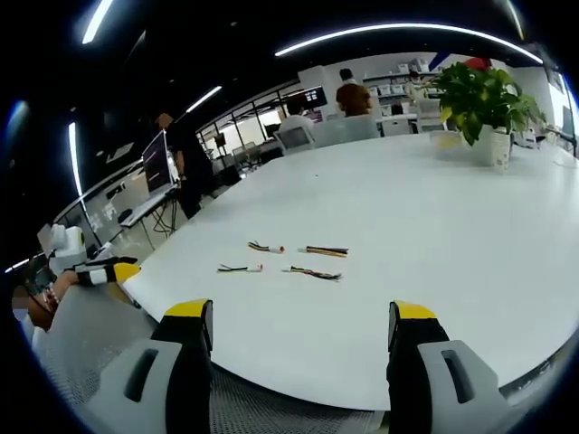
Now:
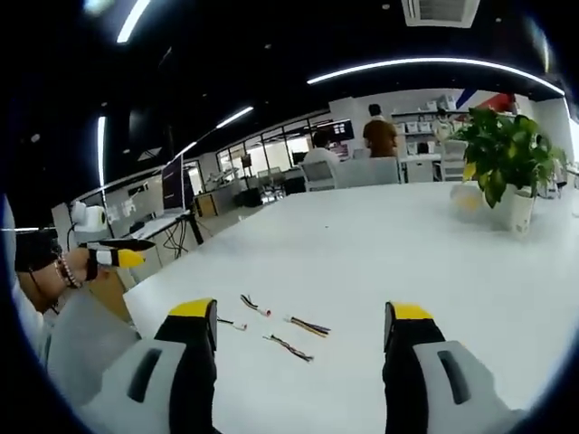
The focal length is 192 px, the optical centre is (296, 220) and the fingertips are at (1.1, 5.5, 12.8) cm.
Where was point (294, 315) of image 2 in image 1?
[308, 245]
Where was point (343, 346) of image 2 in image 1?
[365, 261]
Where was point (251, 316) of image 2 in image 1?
[265, 257]
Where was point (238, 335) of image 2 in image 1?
[254, 277]
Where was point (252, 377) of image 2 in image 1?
[282, 311]
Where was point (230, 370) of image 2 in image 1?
[255, 311]
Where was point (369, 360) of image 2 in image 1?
[396, 272]
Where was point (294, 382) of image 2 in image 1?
[328, 304]
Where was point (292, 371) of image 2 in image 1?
[320, 294]
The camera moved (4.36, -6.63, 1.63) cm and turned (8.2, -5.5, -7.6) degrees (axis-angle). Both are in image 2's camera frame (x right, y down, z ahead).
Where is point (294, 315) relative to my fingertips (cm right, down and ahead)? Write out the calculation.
Same point in image 1: (308, 245)
Lens distortion: too large to triangulate
Depth ≈ 29.1 cm
Right of the camera ≈ -0.4 cm
Down from the camera ≈ 15.8 cm
Offset = (right, down, depth) - fingertips = (-0.4, 15.8, 29.1) - (1.1, 5.5, 12.8) = (-1.5, 10.3, 16.3) cm
Between the fingers? no
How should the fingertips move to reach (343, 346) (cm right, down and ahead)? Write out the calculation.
Same point in image 1: (365, 261)
Lens distortion: too large to triangulate
Depth ≈ 21.0 cm
Right of the camera ≈ 6.2 cm
Down from the camera ≈ 16.9 cm
Offset = (right, down, depth) - fingertips = (6.2, 16.9, 21.0) - (1.1, 5.5, 12.8) = (5.1, 11.4, 8.2) cm
Between the fingers? no
